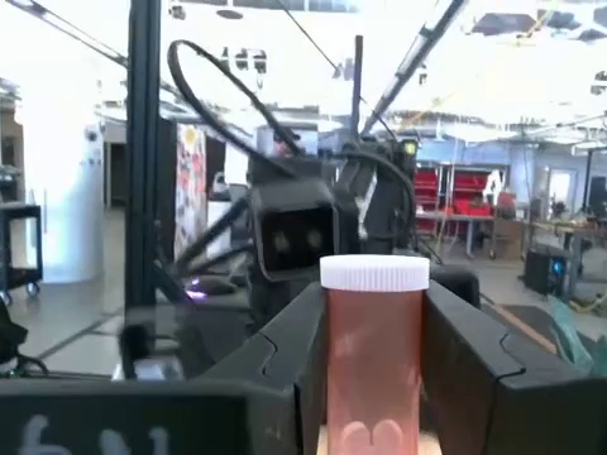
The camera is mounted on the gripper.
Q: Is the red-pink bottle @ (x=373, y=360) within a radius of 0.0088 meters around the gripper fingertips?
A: no
